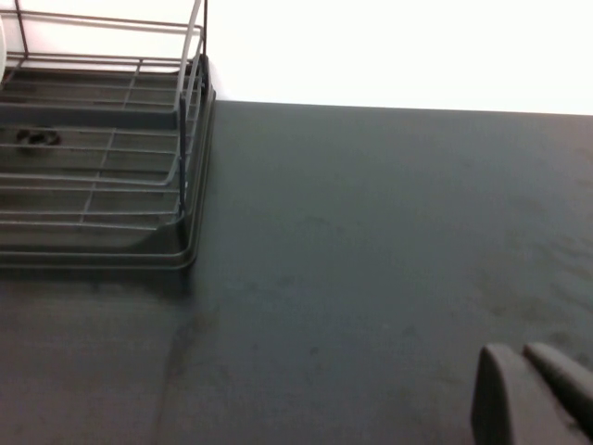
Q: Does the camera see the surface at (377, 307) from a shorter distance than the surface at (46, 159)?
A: yes
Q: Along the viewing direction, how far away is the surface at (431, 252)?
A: The camera is 42.9 cm from the surface at (431, 252).
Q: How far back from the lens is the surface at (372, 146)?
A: It's about 53.2 cm away.
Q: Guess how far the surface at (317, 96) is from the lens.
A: About 59.0 cm.
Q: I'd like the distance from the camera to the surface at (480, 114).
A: The depth is 60.0 cm.
